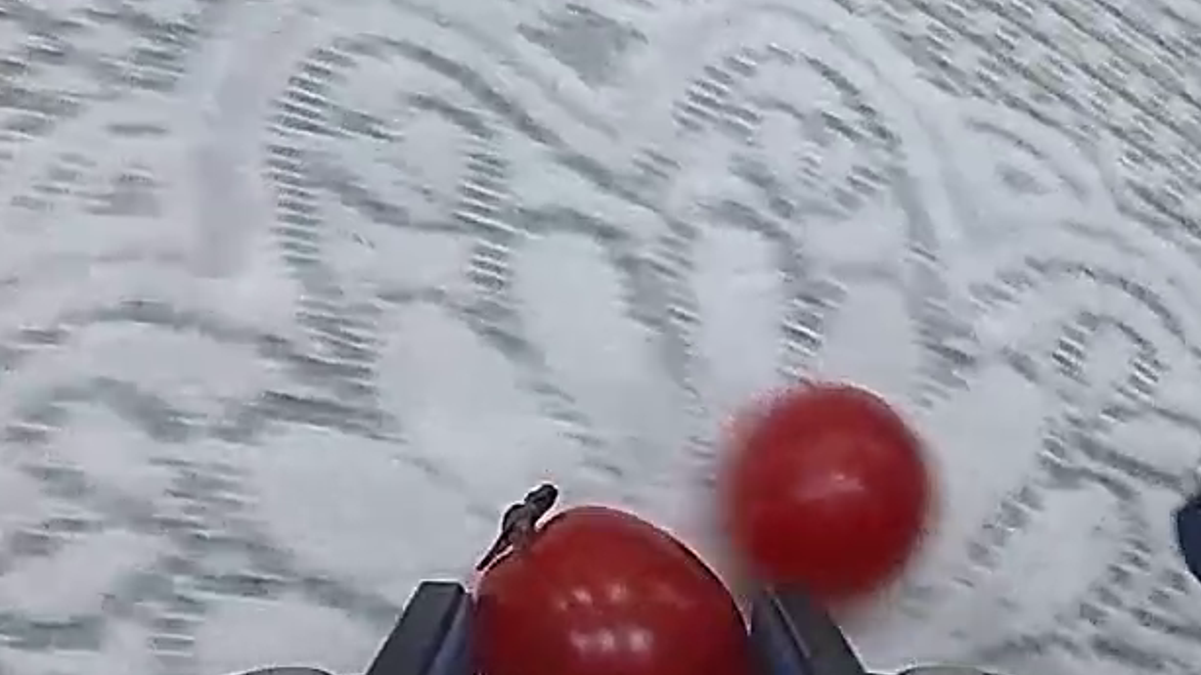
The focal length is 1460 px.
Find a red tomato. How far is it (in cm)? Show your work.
Location: (822, 490)
Edges: (727, 465), (928, 515)
Size in pixels = √((928 - 727)² + (515 - 465)²) = 207 px
Physical size ≈ 2.7 cm
Depth = focal length · physical size / size in pixels = 1460 · 2.7 / 207 = 19.0 cm
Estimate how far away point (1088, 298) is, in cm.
25.1
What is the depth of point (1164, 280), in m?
0.261
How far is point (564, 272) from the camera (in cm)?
21.5
